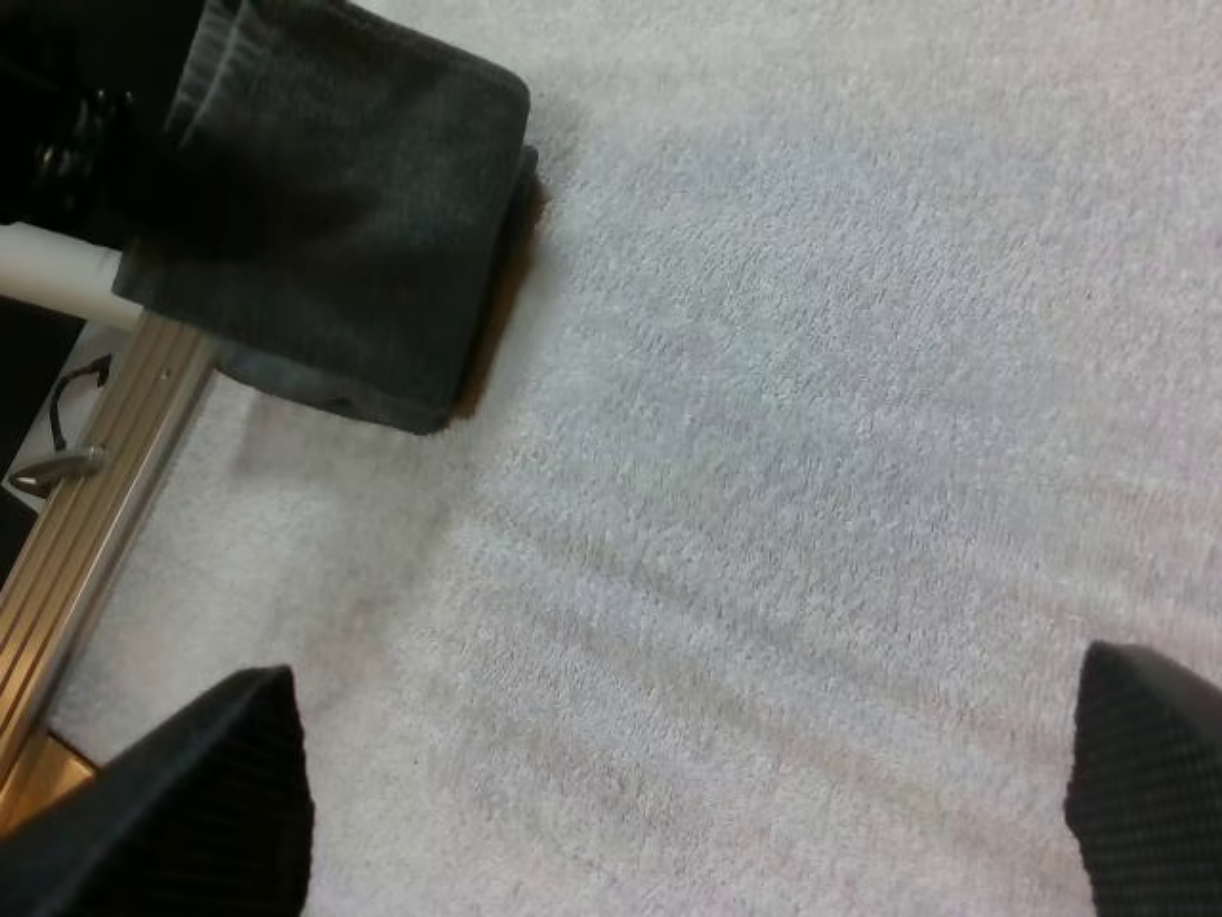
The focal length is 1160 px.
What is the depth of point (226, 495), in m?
0.610
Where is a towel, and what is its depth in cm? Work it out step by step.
Position in the image: (363, 142)
Opposite edges: (181, 155), (497, 259)
Apparent size = √((497 − 181)² + (259 − 155)²) = 333 px
True size ≈ 14.4 cm
Depth = focal length × true size ÷ apparent size = 1160 × 14.4 ÷ 333 = 50.2 cm
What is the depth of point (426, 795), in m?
0.465
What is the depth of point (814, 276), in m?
0.457
